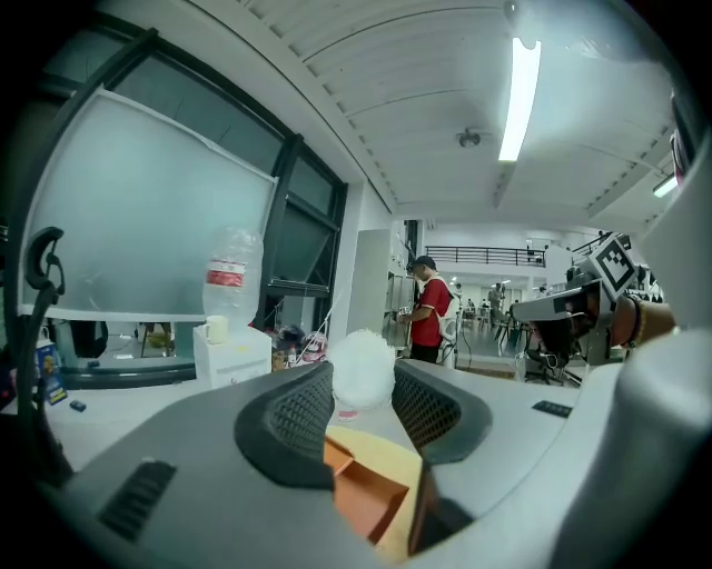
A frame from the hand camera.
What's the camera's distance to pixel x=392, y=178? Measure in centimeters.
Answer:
approximately 231.7 centimeters
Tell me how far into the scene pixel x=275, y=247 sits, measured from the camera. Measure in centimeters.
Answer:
approximately 127.8 centimeters
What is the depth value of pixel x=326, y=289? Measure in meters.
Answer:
approximately 1.955 meters
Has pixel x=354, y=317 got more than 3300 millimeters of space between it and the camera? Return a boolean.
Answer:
false
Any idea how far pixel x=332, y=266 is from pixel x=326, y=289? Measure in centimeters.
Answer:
approximately 29.0 centimeters
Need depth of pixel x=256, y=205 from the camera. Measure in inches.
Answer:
approximately 46.1 inches
